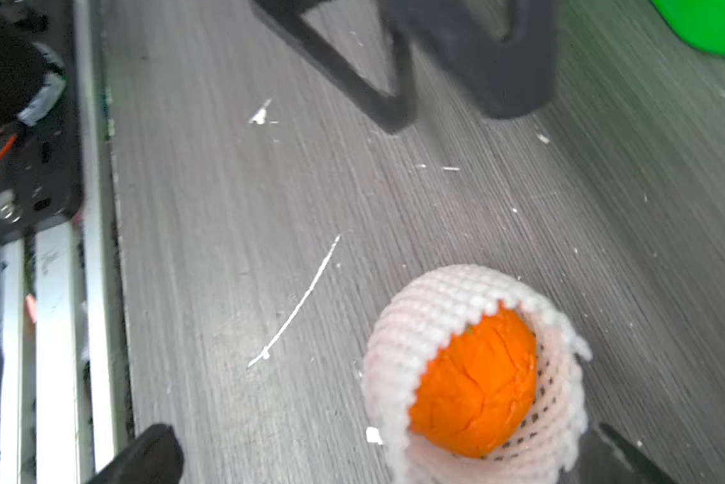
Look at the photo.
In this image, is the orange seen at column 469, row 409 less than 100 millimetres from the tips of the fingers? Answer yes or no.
Yes.
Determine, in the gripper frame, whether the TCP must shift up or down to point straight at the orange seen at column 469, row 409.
Down.
